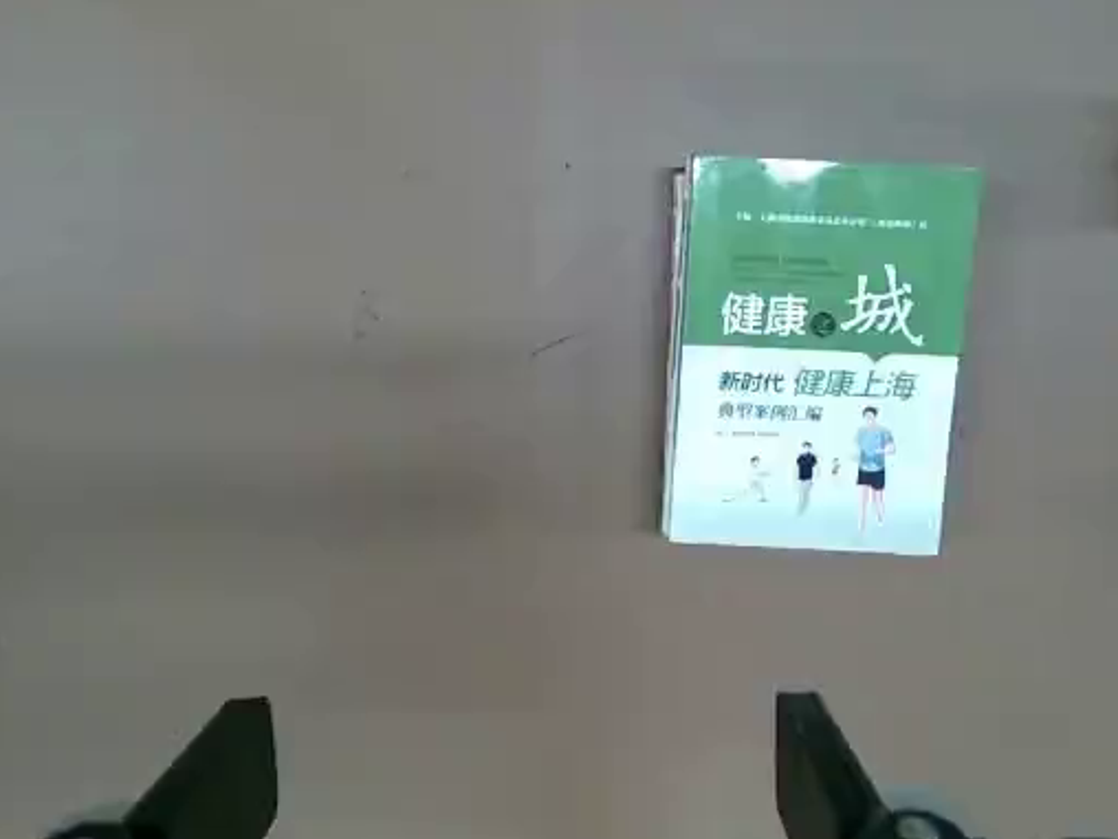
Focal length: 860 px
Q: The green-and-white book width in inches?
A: about 7.1 in
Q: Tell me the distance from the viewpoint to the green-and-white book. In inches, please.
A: about 20.6 in
